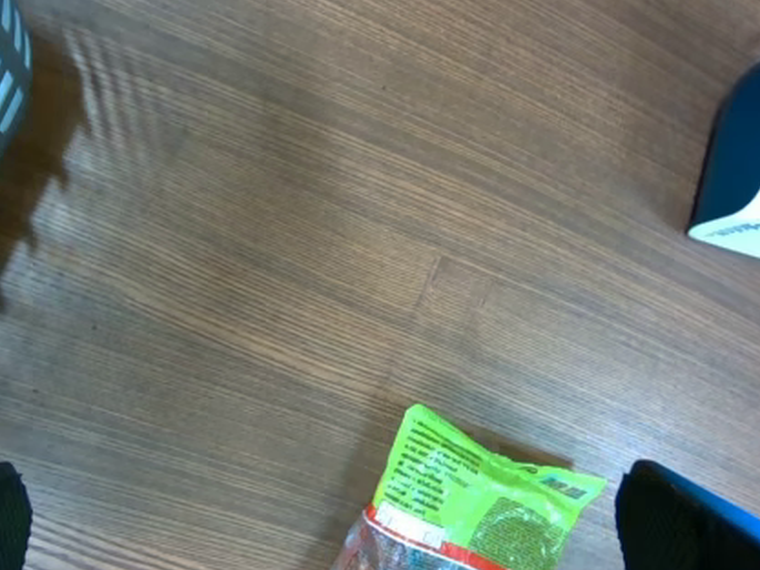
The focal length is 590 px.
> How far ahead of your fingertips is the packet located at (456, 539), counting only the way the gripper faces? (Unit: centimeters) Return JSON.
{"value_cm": 16.8}
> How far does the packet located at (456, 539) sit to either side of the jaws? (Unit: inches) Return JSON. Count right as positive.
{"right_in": 2.9}
